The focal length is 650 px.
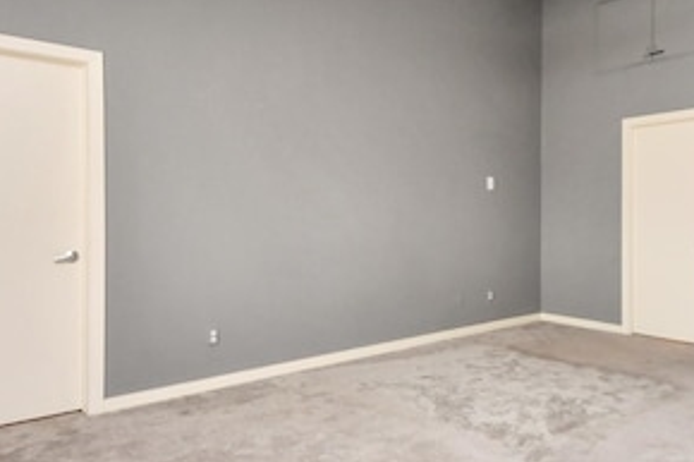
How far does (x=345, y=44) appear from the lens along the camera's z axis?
5065 millimetres

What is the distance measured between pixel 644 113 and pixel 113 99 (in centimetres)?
415

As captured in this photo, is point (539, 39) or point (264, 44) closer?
point (264, 44)

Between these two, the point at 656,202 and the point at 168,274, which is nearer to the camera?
the point at 168,274

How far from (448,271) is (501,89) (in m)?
1.84

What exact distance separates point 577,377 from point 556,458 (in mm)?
1485

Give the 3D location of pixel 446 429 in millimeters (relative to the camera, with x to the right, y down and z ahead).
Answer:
(547, 1048, 3374)

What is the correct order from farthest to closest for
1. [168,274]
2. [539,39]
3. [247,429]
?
[539,39] → [168,274] → [247,429]

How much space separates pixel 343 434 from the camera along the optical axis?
340cm

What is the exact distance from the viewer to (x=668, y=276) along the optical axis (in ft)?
17.1

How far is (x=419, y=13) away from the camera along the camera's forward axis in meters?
5.45

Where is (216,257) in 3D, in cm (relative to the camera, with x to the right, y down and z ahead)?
(-81, 18, 451)

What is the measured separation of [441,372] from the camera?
4553mm

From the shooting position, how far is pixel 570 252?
239 inches

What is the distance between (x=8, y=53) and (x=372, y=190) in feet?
8.23

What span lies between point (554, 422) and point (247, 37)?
3189 millimetres

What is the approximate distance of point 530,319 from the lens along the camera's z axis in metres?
6.28

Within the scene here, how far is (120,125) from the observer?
4161 millimetres

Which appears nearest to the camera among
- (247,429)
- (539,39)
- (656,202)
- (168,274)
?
(247,429)

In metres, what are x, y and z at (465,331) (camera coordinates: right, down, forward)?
(1.11, 0.91, 5.77)

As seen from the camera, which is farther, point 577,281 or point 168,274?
point 577,281

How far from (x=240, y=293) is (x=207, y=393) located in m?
0.69

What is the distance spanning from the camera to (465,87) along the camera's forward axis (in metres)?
5.77
